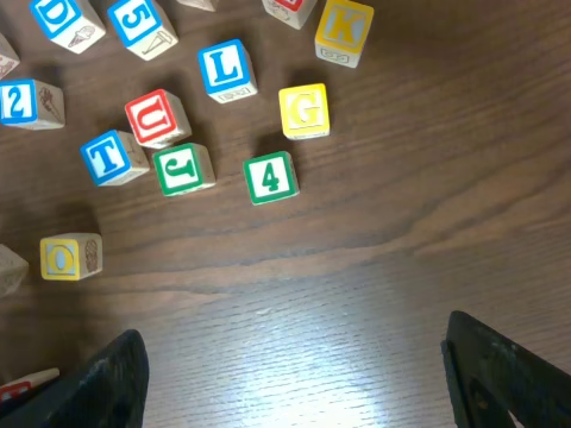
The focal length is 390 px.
left/right + up/down from the tool axis to the block at pixel 344,48

37mm right, 65mm up

The block at pixel 344,48: still ahead of the fingertips after they advance 89mm in the direction they face? True or false?

true

